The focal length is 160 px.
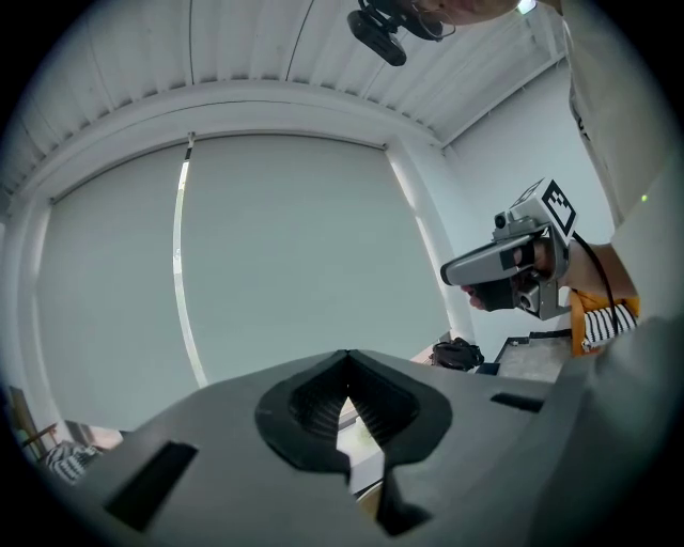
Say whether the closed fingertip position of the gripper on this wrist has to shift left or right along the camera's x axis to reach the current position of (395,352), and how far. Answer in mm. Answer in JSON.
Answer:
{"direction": "right", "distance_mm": 365}

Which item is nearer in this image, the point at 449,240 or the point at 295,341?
the point at 295,341

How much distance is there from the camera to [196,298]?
2.077 feet

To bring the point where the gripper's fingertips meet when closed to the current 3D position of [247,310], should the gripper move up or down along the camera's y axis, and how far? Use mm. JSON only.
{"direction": "down", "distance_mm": 140}

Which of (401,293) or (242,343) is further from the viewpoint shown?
(401,293)

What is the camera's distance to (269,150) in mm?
960

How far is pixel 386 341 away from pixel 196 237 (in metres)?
1.318

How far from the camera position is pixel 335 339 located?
0.898 meters

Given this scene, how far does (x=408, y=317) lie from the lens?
1.155m

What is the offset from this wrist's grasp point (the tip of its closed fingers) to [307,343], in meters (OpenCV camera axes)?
(-0.205, 0.338, 0.720)

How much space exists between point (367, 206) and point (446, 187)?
109.3 cm

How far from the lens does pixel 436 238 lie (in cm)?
134.9

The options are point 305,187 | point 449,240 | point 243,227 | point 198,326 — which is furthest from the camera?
point 449,240

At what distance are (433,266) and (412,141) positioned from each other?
1.445 metres

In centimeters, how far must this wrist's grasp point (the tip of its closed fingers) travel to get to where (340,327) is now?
86.1

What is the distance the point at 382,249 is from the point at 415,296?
0.468m

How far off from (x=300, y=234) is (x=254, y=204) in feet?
1.104

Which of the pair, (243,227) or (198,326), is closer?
(198,326)

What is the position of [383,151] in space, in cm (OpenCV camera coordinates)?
(44.0, -134.3, 151.0)

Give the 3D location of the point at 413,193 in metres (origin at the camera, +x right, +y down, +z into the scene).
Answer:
(0.687, -0.774, 1.424)

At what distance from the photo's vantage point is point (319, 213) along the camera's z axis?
102.2 cm

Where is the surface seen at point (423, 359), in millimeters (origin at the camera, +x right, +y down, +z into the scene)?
(711, 773, 1237)

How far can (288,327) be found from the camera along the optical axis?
0.805 meters

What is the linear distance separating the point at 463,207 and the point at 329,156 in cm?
162.4

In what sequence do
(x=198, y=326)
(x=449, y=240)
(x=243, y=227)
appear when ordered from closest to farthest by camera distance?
(x=198, y=326) < (x=243, y=227) < (x=449, y=240)

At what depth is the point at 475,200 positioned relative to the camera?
5.582 ft

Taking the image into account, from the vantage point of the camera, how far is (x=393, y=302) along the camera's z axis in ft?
3.685
